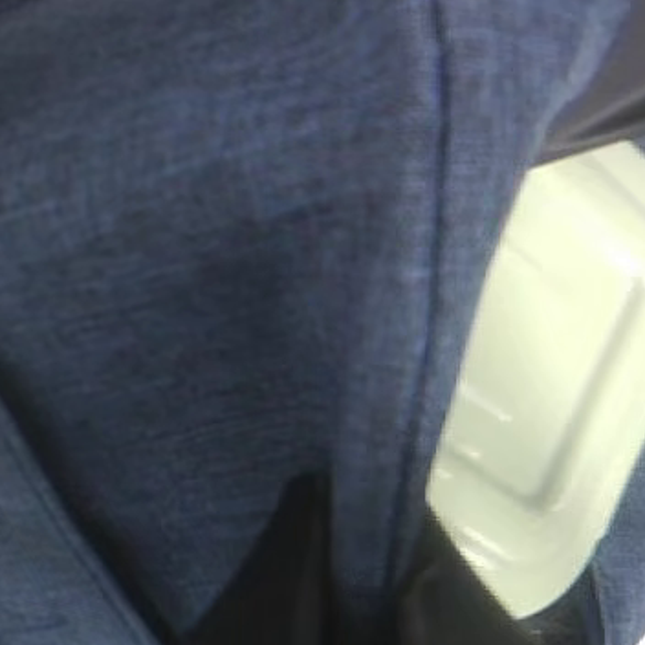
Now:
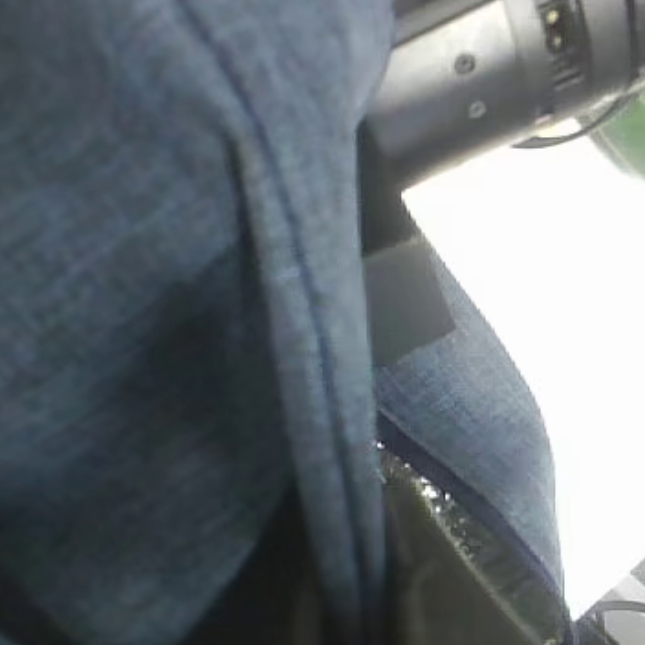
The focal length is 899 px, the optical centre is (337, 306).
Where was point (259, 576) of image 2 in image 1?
on the gripper
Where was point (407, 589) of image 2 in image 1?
on the gripper
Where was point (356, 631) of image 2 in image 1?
on the gripper
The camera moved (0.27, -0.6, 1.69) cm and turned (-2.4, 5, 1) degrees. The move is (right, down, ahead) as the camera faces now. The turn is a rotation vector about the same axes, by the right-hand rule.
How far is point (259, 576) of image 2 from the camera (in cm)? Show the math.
Same point in image 1: it moves with the camera, so can't triangulate
Depth ≈ 9.2 cm
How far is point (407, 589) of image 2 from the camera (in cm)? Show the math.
Same point in image 1: it moves with the camera, so can't triangulate
Depth ≈ 9.0 cm
